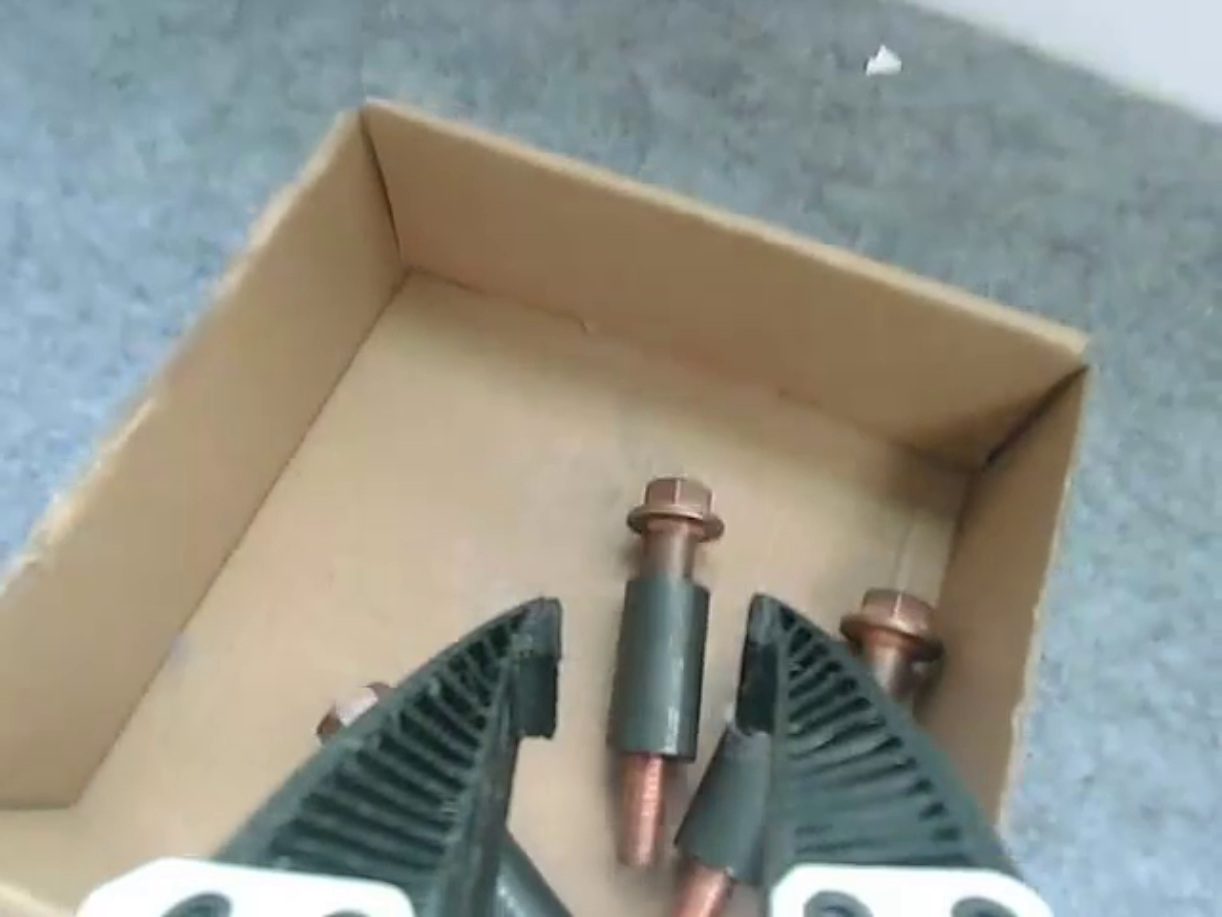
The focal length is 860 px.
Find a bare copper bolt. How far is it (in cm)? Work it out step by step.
Pixel: (892, 635)
Edges: (860, 608), (928, 666)
Size in the image = √((928 − 860)² + (666 − 608)²) = 89 px
True size ≈ 1.9 cm
Depth = focal length × true size / size in the image = 860 × 1.9 / 89 = 18.4 cm
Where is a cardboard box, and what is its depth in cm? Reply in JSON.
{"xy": [468, 333], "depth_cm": 21.3}
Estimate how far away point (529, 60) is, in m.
0.257
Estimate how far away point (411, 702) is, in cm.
9.9
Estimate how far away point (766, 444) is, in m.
0.204
